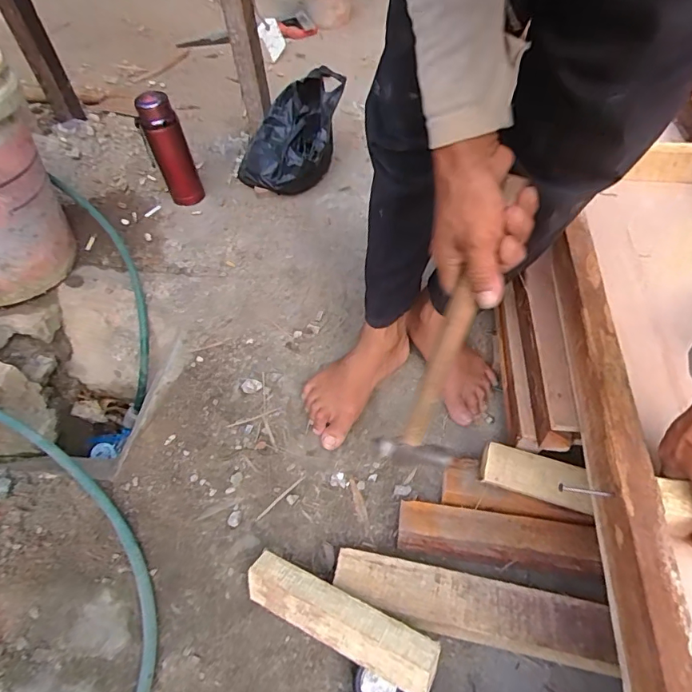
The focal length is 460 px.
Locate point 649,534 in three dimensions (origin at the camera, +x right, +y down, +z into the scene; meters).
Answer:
(0.262, 0.163, 0.397)

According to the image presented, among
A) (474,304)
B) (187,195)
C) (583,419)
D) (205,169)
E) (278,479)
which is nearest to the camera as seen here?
(474,304)

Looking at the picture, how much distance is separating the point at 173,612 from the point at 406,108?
651 mm

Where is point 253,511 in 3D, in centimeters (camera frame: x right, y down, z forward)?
(-13.2, 23.6, 65.6)

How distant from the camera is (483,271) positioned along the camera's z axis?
1.286ft

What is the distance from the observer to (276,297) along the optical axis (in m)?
0.902

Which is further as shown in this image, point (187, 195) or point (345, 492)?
point (187, 195)

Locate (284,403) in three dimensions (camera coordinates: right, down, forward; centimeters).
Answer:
(-10.3, 9.6, 76.3)

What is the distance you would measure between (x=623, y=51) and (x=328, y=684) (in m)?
0.716

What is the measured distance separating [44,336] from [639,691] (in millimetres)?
1016

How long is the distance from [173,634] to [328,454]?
0.299 metres

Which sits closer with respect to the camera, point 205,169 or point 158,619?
point 158,619

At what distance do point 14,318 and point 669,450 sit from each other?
1035 millimetres

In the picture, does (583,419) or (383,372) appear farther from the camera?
(383,372)

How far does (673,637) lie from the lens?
353 millimetres

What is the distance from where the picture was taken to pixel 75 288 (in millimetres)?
916

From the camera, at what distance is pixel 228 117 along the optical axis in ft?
4.542

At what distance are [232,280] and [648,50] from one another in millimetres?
737

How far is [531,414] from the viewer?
63.2cm

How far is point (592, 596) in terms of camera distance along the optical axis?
0.563 metres

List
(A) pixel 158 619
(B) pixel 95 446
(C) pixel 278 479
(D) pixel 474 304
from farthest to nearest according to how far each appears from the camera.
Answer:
1. (B) pixel 95 446
2. (C) pixel 278 479
3. (A) pixel 158 619
4. (D) pixel 474 304

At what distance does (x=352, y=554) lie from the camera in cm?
58.7

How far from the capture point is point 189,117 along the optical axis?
1349 millimetres
